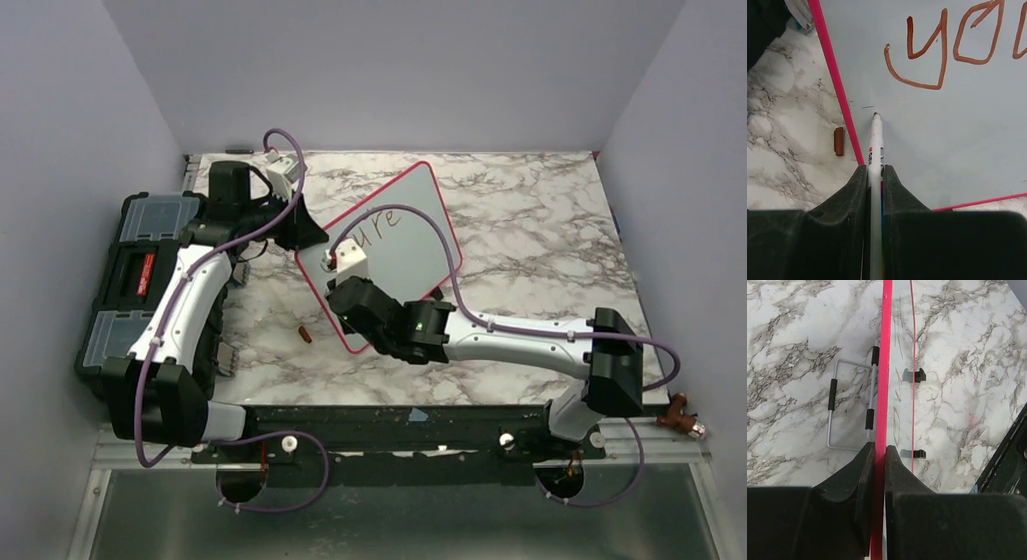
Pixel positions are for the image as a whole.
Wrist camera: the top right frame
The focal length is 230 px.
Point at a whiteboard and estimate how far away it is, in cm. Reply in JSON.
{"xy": [978, 128], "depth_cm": 20.5}
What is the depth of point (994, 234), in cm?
3.5
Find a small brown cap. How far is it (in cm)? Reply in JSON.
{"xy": [838, 141], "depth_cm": 33.4}
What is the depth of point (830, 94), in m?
0.358
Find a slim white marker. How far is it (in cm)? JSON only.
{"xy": [875, 146], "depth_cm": 15.0}
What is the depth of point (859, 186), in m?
0.107
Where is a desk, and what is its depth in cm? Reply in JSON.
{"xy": [786, 146], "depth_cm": 34.4}
